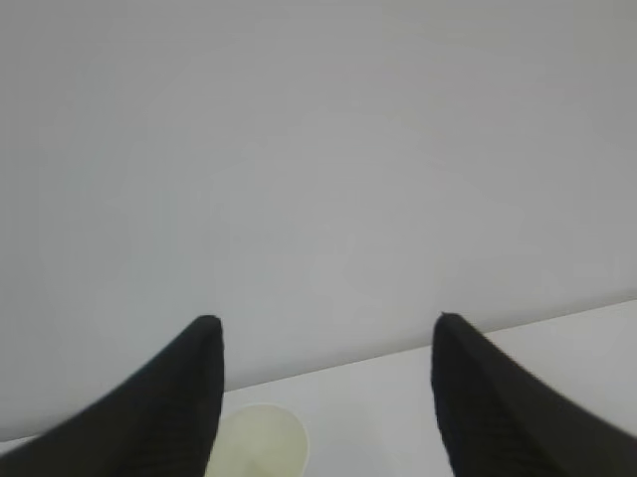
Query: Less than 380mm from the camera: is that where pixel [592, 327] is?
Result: No
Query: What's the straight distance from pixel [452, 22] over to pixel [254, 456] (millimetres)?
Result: The actual distance between pixel [452, 22] and pixel [254, 456] is close to 385mm.
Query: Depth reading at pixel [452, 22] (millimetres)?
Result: Pixel [452, 22] appears at a camera distance of 404mm.
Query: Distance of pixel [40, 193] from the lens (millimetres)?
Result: The range from the camera to pixel [40, 193] is 405mm.
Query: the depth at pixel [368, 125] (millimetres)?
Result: The distance from the camera to pixel [368, 125] comes out to 436mm.
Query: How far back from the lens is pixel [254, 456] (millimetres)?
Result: Looking through the camera, pixel [254, 456] is about 392mm away.
